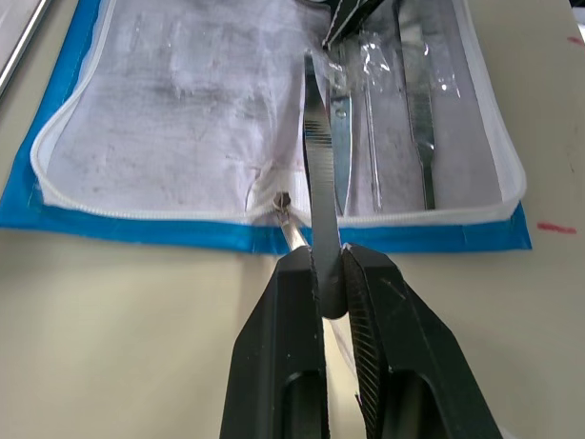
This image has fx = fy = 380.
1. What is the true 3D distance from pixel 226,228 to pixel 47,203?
2.5 in.
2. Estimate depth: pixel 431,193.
5.8 in.
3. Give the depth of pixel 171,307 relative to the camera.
5.0 in.
